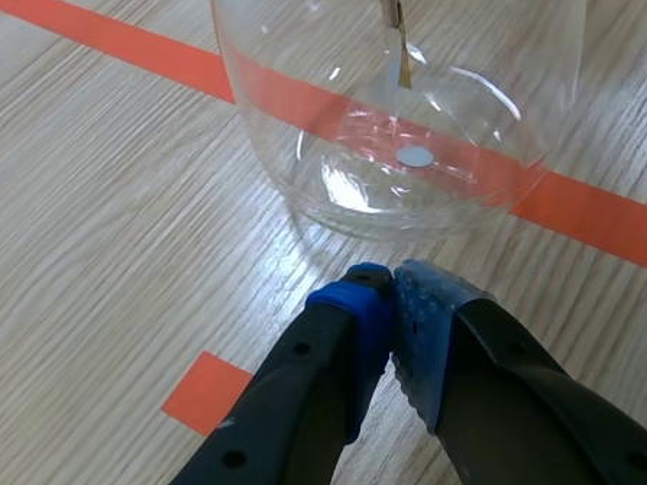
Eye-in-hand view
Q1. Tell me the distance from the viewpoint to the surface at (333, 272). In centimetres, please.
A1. 17 centimetres.

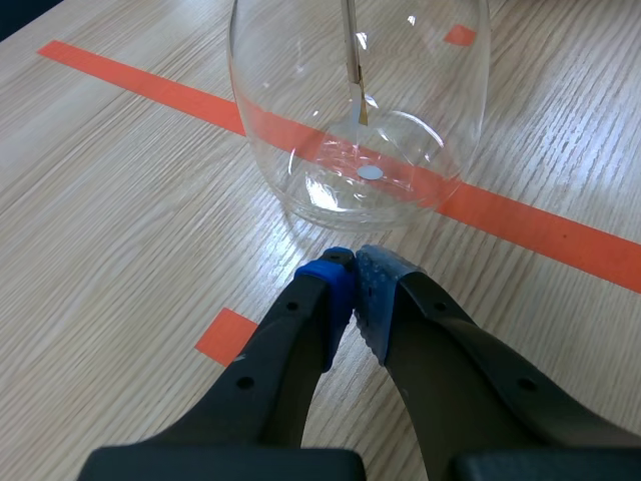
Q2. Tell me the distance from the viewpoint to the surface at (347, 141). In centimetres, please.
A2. 20 centimetres.

